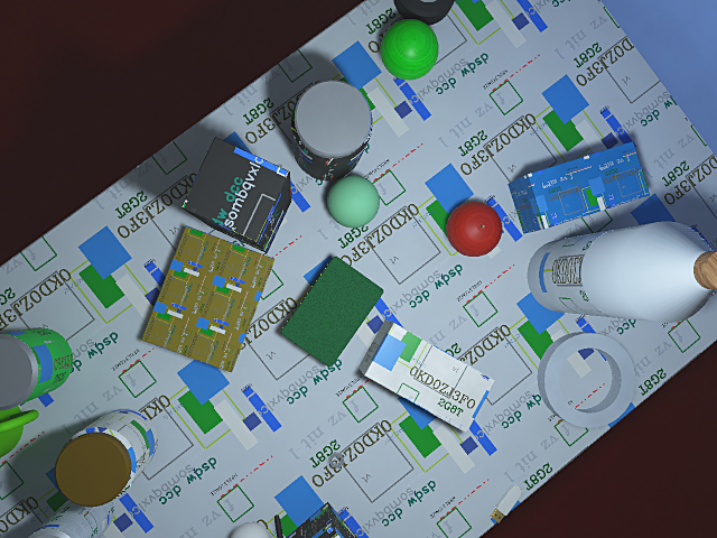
Next, the distance between the jar at (105, 457) and the surface at (471, 410).

37.2cm

In this image, is the box at (426, 376) over 130cm away from the camera?

no

Between the surface at (128, 498) and the box at (426, 376), what's the distance?

36.6cm

Can you tell how far the surface at (128, 498) is from the camera?

76.2cm

What's the distance from my viewpoint to the surface at (424, 179)?

80.2cm

Estimate, in the real 3D scene, the distance from the USB stick at (506, 502) to the surface at (440, 24).

57.4cm

Give me the depth of the jar at (105, 457).

63.9cm

